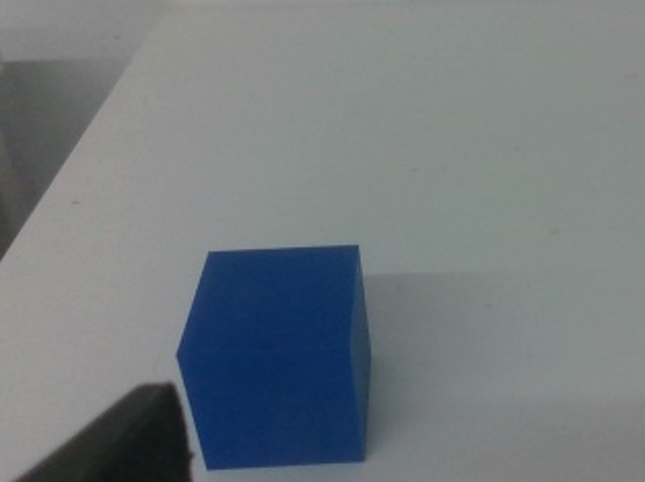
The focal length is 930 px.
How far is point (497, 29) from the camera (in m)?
0.573
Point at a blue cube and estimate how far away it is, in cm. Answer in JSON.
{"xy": [277, 355], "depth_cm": 26.8}
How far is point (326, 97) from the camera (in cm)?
50.8
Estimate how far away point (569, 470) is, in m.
0.292
